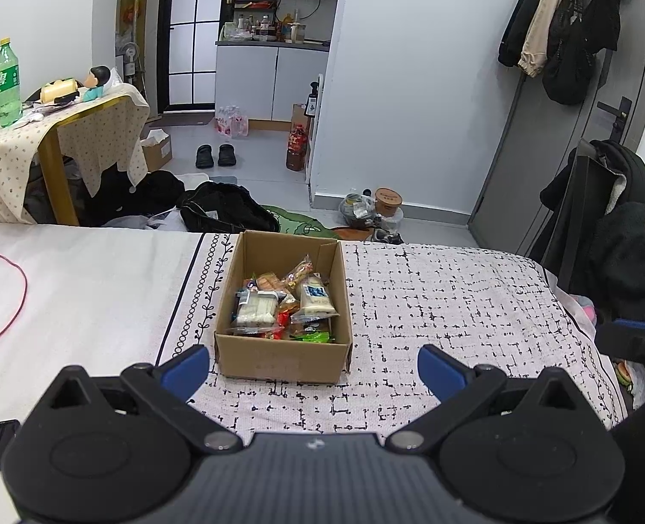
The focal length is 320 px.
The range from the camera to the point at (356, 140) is one thousand four hundred sixty-nine millimetres.
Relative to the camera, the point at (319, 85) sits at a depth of one thousand four hundred eighty-two millimetres.
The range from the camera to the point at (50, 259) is four hundred eighty-five millimetres.
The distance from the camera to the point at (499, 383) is seventy-nine millimetres.
